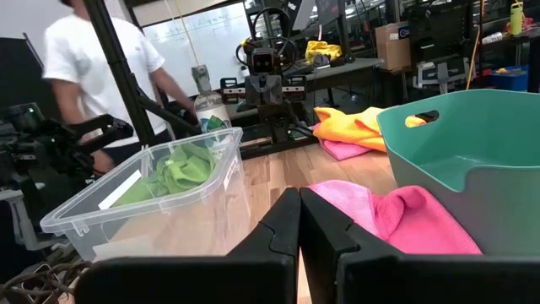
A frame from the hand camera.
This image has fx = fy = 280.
Operator: Pushing the pink towel at pixel 403,216 from its right side in the image, would it travel toward the edge or the middle of the photo?
Robot: the middle
Operator: If this photo were printed on thin paper and viewed from the back against a light, which side would the cloth at pixel 184,169 be on, right or left?
Robot: right
